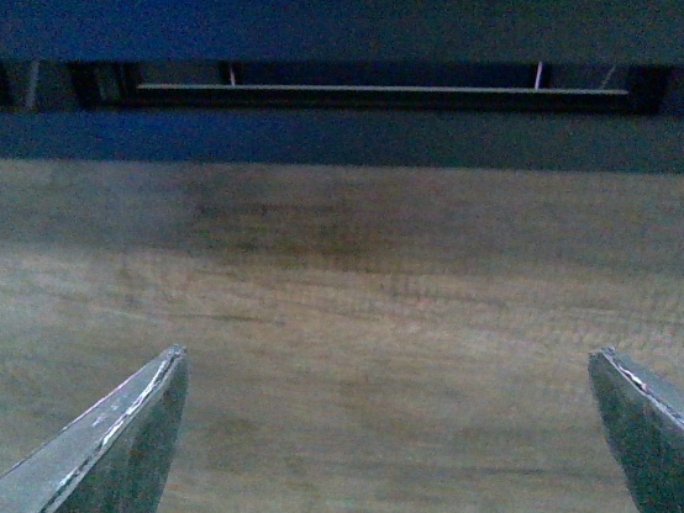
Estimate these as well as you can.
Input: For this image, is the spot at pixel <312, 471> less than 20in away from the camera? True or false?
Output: True
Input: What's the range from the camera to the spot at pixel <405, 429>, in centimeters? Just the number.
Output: 30.1
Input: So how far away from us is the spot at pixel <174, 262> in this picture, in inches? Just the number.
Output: 9.9
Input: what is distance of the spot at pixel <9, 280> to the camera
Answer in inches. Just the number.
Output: 10.6
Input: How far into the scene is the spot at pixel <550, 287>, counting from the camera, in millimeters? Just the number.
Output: 236
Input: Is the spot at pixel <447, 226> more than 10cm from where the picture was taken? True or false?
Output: True
